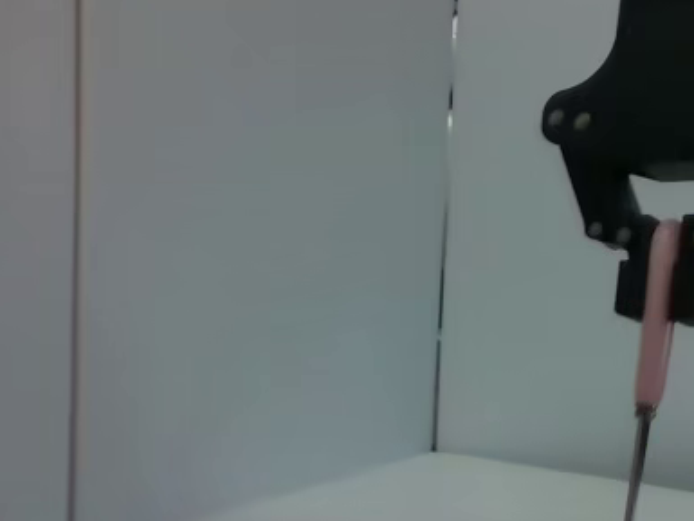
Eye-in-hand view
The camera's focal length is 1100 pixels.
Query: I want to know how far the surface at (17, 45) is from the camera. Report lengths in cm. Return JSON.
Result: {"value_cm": 57.0}
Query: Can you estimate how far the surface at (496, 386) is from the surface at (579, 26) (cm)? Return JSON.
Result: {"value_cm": 30.2}
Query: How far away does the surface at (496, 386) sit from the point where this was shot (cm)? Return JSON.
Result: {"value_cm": 92.7}
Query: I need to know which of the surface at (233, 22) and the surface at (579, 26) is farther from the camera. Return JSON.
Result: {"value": "surface at (579, 26)"}
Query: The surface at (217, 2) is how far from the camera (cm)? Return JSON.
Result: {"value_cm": 69.3}
